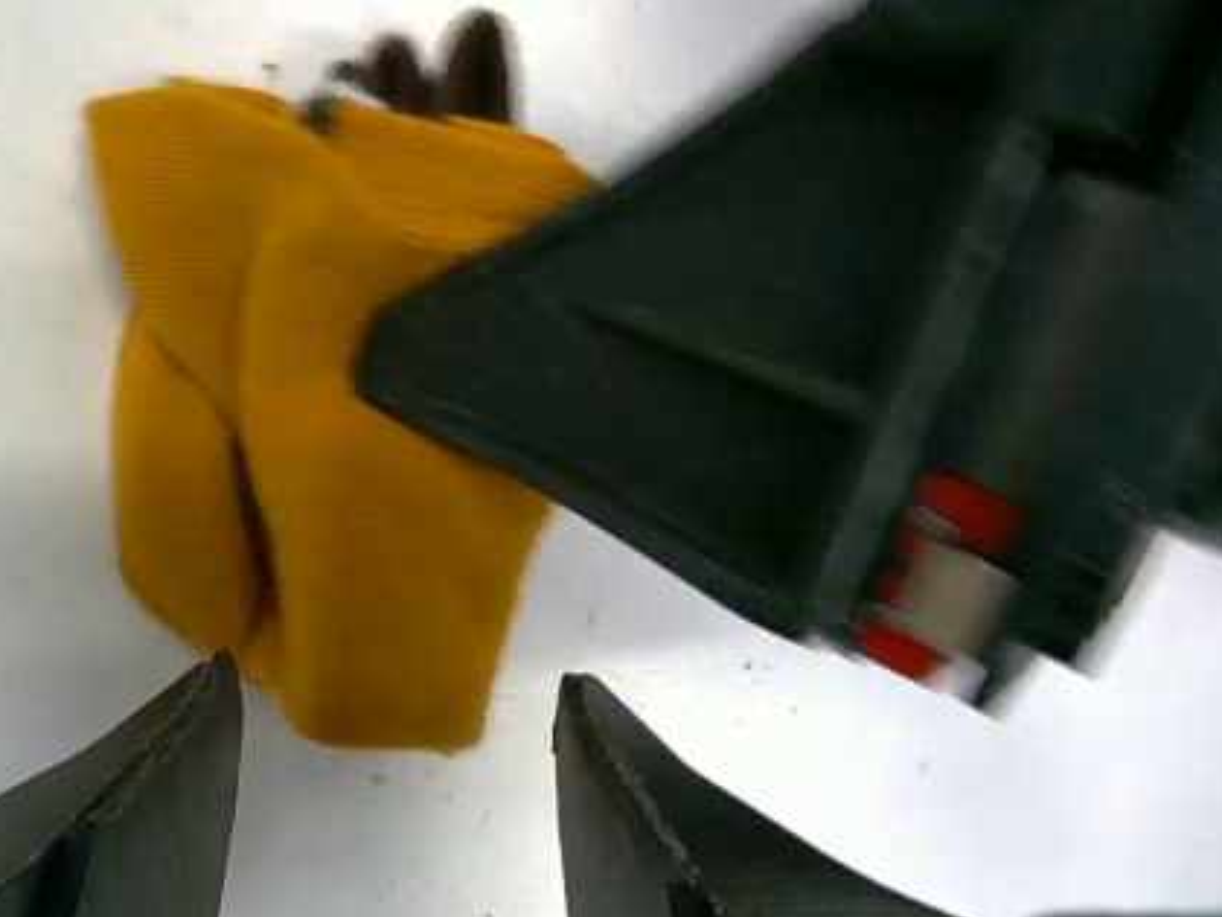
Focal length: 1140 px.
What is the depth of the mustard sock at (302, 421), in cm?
17.3
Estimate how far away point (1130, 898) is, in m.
0.391
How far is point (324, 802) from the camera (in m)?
0.209
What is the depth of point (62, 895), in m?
0.082
